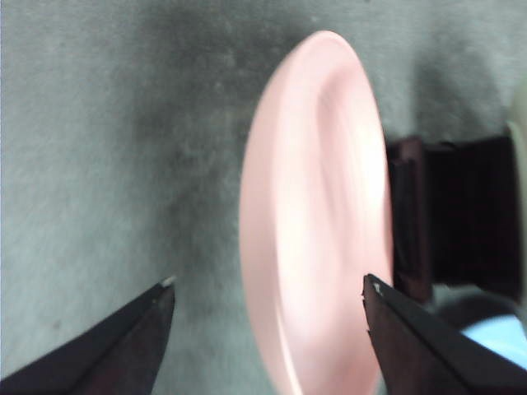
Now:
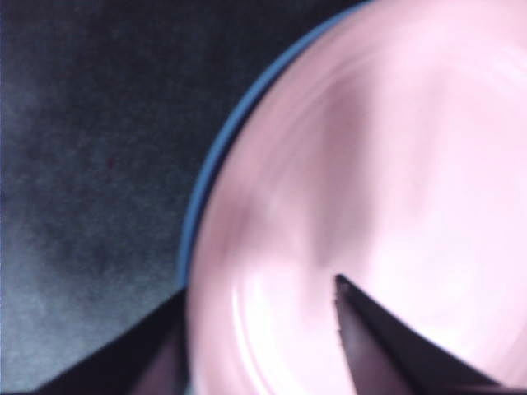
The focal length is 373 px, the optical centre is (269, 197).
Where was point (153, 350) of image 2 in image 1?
on the gripper
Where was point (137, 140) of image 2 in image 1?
out of view
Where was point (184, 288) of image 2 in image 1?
on the gripper
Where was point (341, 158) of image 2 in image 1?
out of view
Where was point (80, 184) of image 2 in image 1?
out of view
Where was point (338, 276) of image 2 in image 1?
on the gripper
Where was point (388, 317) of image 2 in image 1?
on the gripper
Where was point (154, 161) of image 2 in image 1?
out of view
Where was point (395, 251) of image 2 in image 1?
out of view
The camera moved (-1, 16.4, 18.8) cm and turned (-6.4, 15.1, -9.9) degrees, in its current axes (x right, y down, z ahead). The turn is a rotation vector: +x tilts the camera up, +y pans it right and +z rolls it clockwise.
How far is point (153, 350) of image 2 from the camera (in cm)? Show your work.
In image 1: it moves with the camera, so can't triangulate
Estimated depth ~ 8.1 cm
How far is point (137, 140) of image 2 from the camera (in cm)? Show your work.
In image 1: out of view, so can't triangulate
Estimated depth ~ 12.3 cm
